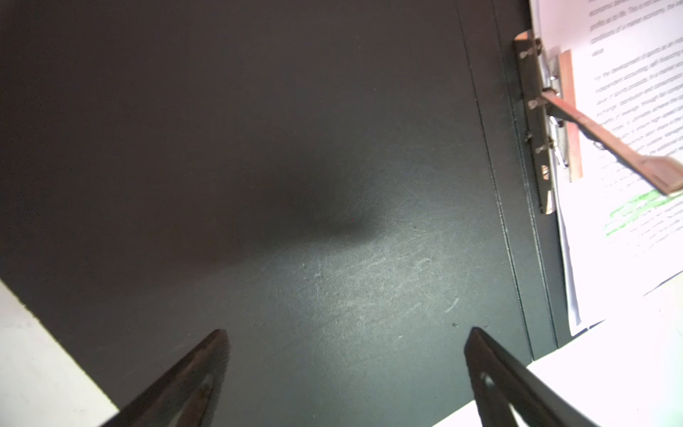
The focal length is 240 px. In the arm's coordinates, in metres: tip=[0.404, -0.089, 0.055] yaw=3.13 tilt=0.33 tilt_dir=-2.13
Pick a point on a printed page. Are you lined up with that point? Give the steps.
Printed page: at (622, 37)
Spot straight below the gripper: (327, 292)
Error right in the picture ~ 0.173 m
Error up in the picture ~ 0.133 m
Picture right, in the arm's axes = (cos(yaw), sin(yaw)) = (cos(3.13), sin(3.13)) = (-1.000, 0.012)
Picture up, in the arm's axes = (-sin(yaw), cos(yaw)) = (-0.012, -1.000)
Move = error right * picture right + error up * picture up = 0.173 * (-1.000, 0.012) + 0.133 * (-0.012, -1.000) = (-0.175, -0.131) m
Goal = tip + move = (0.404, -0.089) + (-0.175, -0.131) = (0.229, -0.220) m
Length of the move = sqrt((-0.175)**2 + (-0.131)**2) = 0.219 m
Lined up (within 0.02 m)? 0.219 >= 0.02, so no
